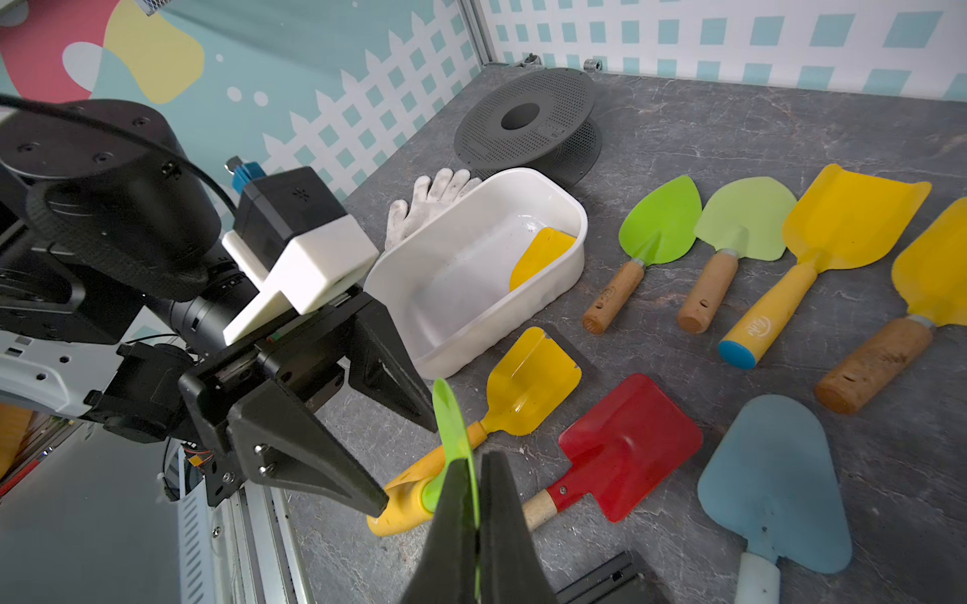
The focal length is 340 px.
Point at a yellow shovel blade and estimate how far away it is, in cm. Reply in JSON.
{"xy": [542, 250], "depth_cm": 38.9}
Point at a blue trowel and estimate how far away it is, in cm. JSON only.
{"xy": [774, 481], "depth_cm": 22.2}
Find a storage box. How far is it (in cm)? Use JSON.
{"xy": [560, 207], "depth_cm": 38.0}
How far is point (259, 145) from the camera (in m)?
0.604
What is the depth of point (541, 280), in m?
0.320
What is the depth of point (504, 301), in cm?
31.5
